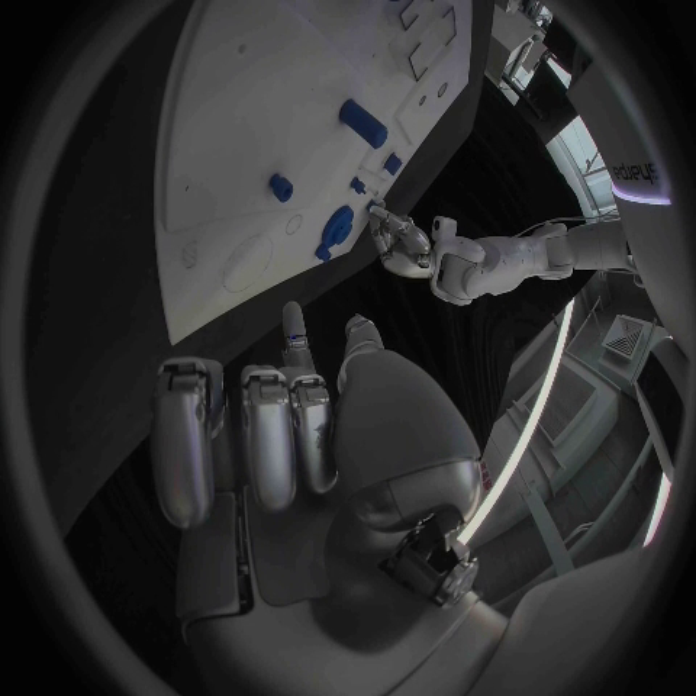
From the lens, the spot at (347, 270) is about 56.4 cm away.
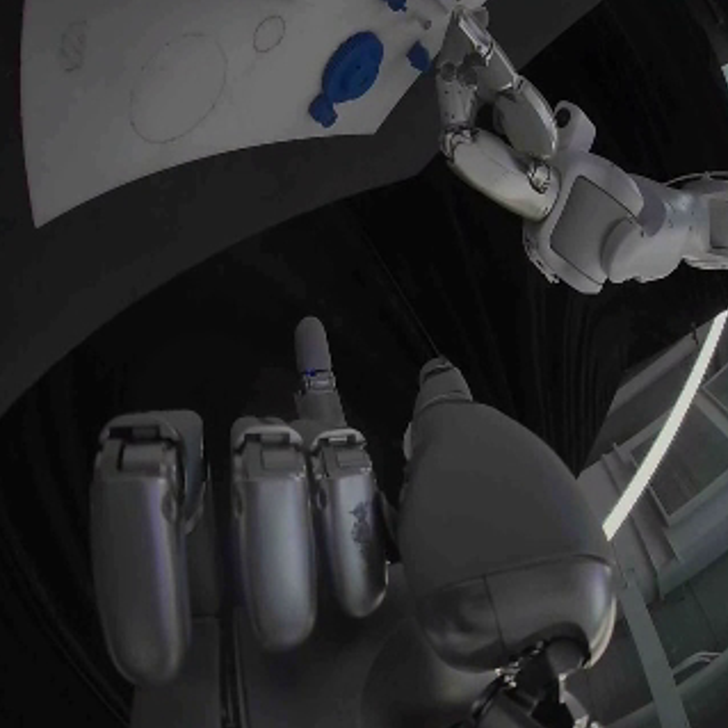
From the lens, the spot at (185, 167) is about 19.9 cm away.
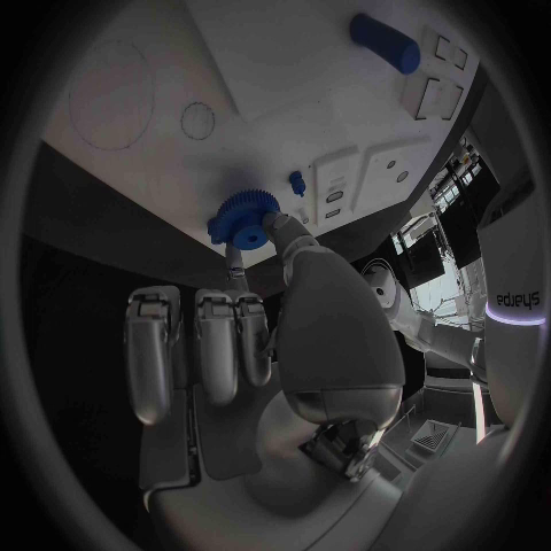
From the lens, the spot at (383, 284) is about 28.9 cm away.
